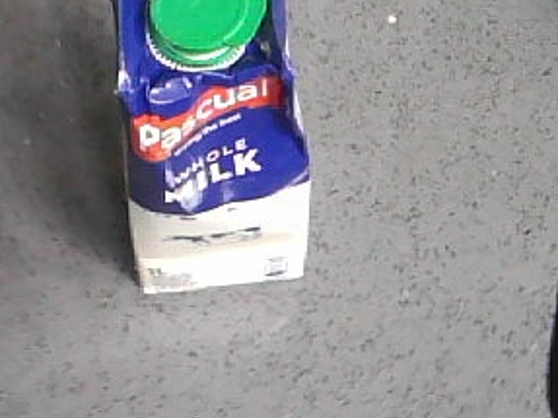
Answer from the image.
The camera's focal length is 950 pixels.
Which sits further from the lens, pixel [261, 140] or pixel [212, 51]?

Pixel [261, 140]

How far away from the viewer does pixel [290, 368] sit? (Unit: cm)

43.9 cm

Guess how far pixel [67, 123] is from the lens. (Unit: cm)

48.6 cm

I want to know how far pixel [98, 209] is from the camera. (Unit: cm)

46.7 cm

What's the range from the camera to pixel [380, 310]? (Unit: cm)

45.3 cm

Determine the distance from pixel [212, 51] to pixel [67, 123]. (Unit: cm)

22.1 cm

